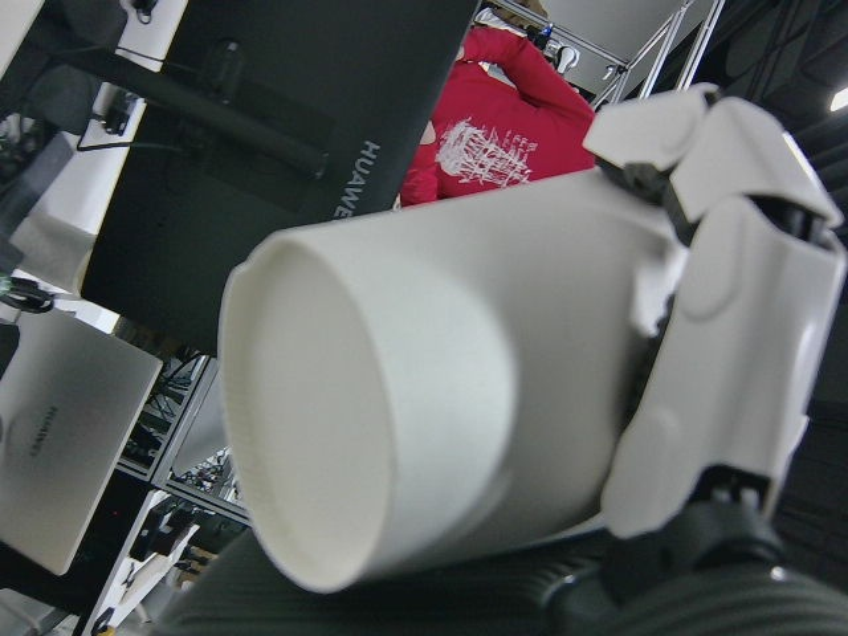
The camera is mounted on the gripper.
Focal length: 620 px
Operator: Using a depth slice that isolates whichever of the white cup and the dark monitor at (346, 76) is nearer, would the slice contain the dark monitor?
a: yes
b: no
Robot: b
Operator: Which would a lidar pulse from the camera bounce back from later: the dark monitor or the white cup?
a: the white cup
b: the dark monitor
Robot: b
